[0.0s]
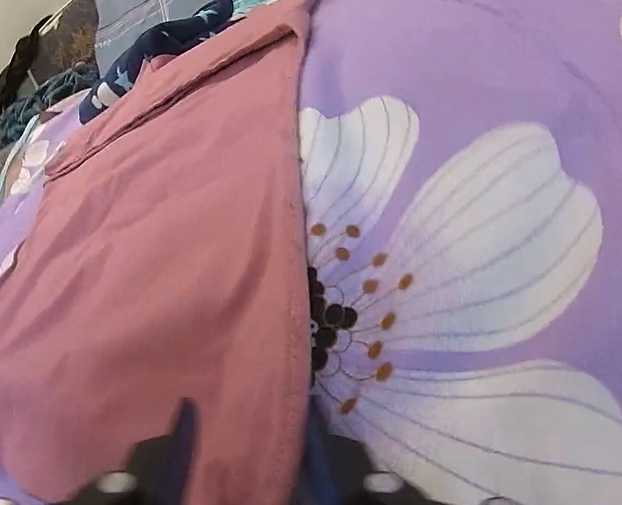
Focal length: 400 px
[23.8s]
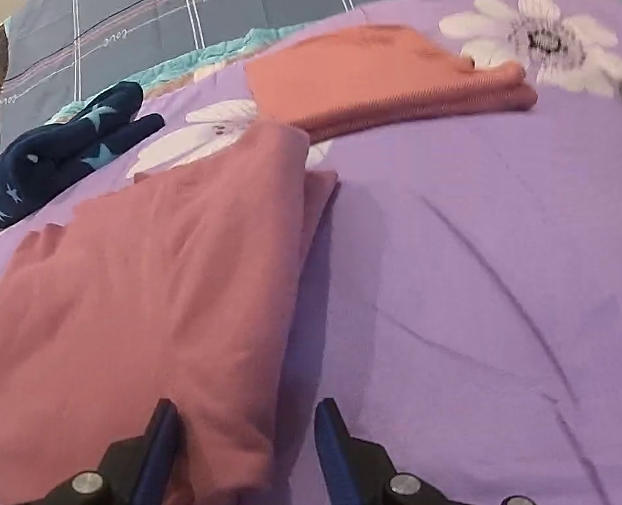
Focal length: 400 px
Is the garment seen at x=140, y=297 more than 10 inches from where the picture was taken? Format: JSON {"result": false}
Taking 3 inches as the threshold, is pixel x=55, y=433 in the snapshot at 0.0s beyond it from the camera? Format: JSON {"result": true}
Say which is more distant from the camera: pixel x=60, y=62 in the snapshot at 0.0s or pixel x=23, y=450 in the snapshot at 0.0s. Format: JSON {"result": "pixel x=60, y=62 in the snapshot at 0.0s"}
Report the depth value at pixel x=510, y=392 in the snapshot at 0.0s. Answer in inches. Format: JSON {"result_in": 3.8}
